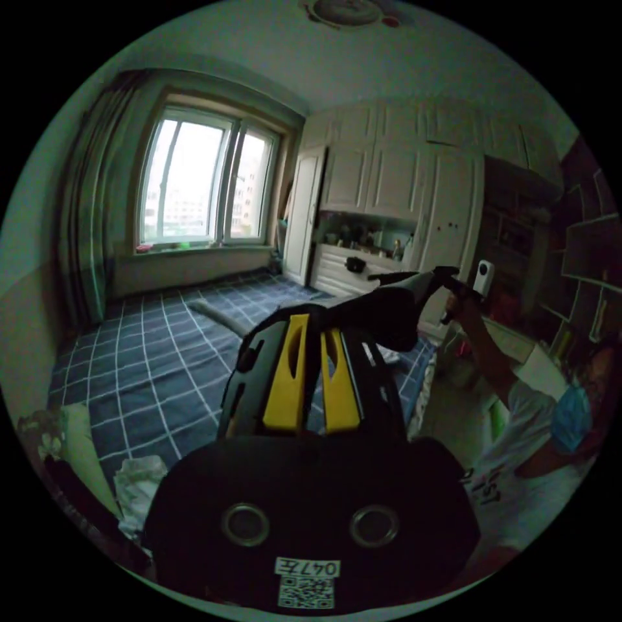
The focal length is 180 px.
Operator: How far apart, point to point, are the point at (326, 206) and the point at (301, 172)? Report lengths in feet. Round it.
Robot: 2 ft
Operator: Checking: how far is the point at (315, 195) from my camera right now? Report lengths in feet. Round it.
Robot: 6 ft
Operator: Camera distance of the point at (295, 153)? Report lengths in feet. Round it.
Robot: 7 ft
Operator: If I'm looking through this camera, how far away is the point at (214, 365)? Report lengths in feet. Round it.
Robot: 3 ft
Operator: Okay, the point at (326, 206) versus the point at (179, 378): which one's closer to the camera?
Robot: the point at (179, 378)
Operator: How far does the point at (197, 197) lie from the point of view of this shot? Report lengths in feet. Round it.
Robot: 6 ft
